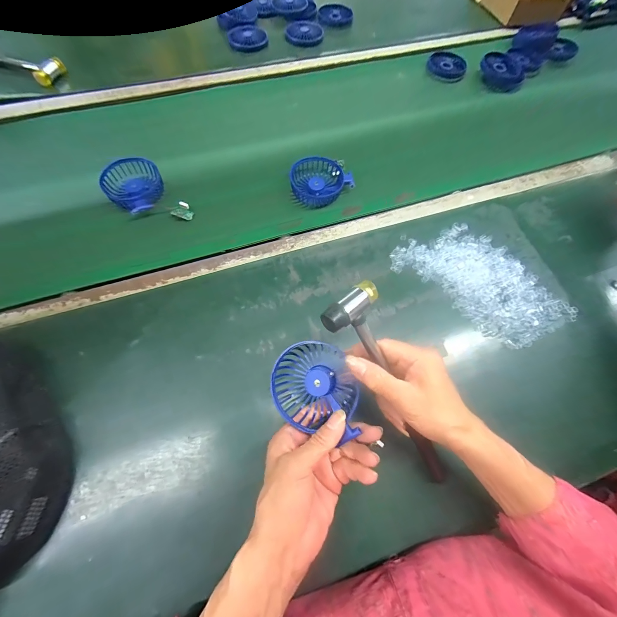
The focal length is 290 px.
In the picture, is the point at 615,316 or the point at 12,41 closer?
the point at 615,316

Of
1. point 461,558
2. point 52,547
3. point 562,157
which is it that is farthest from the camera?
point 562,157

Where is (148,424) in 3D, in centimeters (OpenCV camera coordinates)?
(-18.8, 13.6, 34.3)

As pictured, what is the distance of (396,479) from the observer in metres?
0.343

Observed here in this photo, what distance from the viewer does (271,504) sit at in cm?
23.0

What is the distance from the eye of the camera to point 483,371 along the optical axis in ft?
1.316

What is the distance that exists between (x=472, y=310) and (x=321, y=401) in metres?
0.266

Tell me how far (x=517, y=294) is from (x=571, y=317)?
0.081 m

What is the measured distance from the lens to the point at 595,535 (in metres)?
0.236

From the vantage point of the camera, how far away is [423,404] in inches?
9.93

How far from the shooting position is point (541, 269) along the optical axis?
0.456 metres

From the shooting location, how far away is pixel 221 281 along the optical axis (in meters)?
0.396

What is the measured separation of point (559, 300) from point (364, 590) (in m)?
0.453

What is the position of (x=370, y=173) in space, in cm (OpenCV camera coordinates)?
(13.8, -30.0, 65.1)

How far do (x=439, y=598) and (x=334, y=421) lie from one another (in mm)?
152

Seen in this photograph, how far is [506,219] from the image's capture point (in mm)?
489

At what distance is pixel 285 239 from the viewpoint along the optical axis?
0.459 meters

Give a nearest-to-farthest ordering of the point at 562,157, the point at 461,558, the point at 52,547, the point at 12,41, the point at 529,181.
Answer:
the point at 461,558 < the point at 52,547 < the point at 529,181 < the point at 12,41 < the point at 562,157

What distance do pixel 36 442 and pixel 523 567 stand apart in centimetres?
49.8

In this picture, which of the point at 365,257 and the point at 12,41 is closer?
the point at 365,257

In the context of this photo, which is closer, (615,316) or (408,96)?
(615,316)

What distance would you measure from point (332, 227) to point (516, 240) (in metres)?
0.300

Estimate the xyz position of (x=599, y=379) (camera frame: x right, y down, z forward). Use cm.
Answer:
(40.5, 9.9, 40.7)
